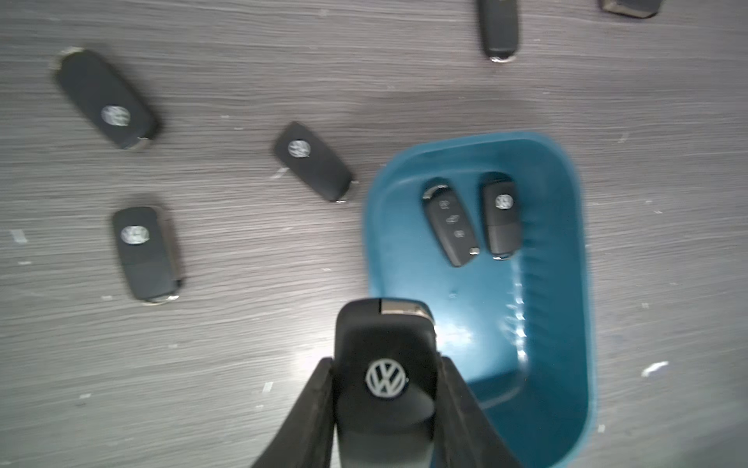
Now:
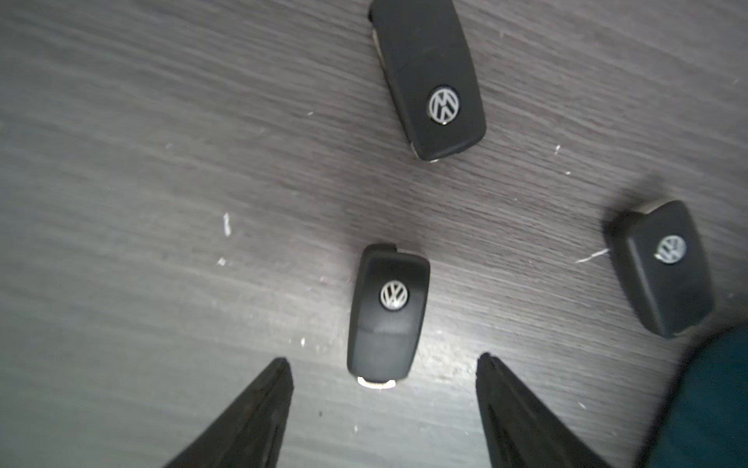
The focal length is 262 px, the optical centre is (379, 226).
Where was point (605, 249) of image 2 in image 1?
[287, 165]
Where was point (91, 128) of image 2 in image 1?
out of view
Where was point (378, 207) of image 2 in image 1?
[124, 190]
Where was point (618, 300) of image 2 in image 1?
[312, 193]
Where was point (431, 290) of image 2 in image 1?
[184, 230]
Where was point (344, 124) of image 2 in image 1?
[79, 149]
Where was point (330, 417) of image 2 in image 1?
[152, 344]
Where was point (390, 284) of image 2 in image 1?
[133, 230]
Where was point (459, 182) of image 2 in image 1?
[171, 158]
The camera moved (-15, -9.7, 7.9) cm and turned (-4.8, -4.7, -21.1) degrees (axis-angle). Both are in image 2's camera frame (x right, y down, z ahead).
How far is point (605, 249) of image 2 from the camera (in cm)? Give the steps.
Match in image 1: (287, 165)
Lens distortion: small
Without the rotation = (287, 165) rotated by (4.8, 4.7, 21.1) degrees = (340, 118)
Shift in x = 340 - 605 = -265 px
Pixels from centre = 340 - 379 = -39 px
Depth = (focal length × move right - pixels from centre × move ahead) / shift = (262 × (-15) - (-39) × 7.9) / (-265) = (-3930 - (-308.1)) / (-265) = -3621.9 / (-265) = 13.7 cm
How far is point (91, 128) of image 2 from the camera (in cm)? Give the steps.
Match in image 1: out of view, so can't triangulate
Depth ≈ 11.3 cm
